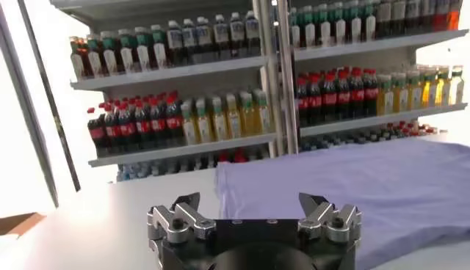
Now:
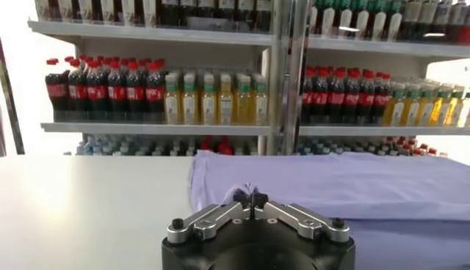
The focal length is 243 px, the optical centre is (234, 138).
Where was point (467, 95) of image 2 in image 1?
[453, 74]
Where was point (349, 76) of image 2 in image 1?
[338, 77]
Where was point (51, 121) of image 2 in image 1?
[95, 158]
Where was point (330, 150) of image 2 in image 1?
[334, 145]
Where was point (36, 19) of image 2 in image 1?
[76, 80]
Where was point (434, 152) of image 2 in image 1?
[432, 131]
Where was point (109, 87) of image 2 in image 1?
[137, 123]
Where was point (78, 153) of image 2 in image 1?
[118, 181]
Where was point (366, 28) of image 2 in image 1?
[345, 34]
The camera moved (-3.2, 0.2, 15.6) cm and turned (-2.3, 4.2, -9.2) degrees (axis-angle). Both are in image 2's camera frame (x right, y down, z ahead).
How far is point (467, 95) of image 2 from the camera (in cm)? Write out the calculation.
Match in image 1: (453, 74)
Lens distortion: small
Without the rotation = (453, 74) rotated by (2.3, -4.2, 9.2) degrees = (432, 101)
Shift in x = 432 − 467 = -35 px
Pixels from centre = 432 − 234 = 198 px
Depth = (focal length × move right − pixels from centre × move ahead) ÷ shift = (243 × (-3.2) − 198 × 15.6) ÷ (-35) = (-777.6 − 3088.8) ÷ (-35) = -3866.4 ÷ (-35) = 110.5 cm
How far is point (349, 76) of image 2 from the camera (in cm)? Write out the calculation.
Match in image 1: (338, 77)
Lens distortion: small
Without the rotation = (338, 77) rotated by (2.3, -4.2, 9.2) degrees = (327, 84)
Shift in x = 327 − 349 = -22 px
Pixels from centre = 327 − 234 = 93 px
Depth = (focal length × move right − pixels from centre × move ahead) ÷ shift = (243 × (-3.2) − 93 × 15.6) ÷ (-22) = (-777.6 − 1450.8) ÷ (-22) = -2228.4 ÷ (-22) = 101.3 cm
